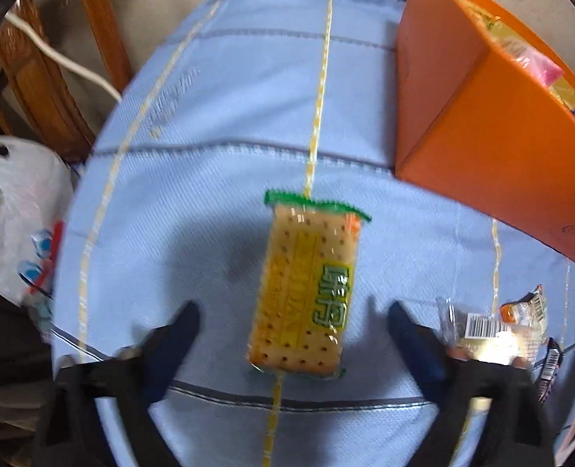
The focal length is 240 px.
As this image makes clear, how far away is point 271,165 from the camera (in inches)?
6.04

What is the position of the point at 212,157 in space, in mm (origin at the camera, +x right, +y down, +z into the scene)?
(-52, -52, 156)

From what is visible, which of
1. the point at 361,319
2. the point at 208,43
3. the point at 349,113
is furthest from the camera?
the point at 208,43

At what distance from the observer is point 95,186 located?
0.513 ft

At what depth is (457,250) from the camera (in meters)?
0.139

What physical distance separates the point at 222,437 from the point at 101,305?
0.414 ft

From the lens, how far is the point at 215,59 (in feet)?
0.599

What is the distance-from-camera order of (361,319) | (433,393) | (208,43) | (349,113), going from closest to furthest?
(433,393) → (361,319) → (349,113) → (208,43)

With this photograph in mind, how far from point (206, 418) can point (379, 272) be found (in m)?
0.146

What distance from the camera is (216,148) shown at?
6.20 inches

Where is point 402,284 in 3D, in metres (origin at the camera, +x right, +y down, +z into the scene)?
(0.071, 0.031, 0.135)

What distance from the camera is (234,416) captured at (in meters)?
0.119

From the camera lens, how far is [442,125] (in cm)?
8.6

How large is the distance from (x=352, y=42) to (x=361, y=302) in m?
0.244

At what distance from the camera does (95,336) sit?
0.129 meters

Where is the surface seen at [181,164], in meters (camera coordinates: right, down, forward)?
(-0.075, -0.049, 0.156)

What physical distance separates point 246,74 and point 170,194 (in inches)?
4.75

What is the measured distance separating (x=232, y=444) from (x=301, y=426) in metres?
0.049

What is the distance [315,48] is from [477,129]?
0.178 metres

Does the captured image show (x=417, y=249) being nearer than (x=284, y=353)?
No

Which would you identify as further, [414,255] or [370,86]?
[370,86]

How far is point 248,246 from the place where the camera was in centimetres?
14.3
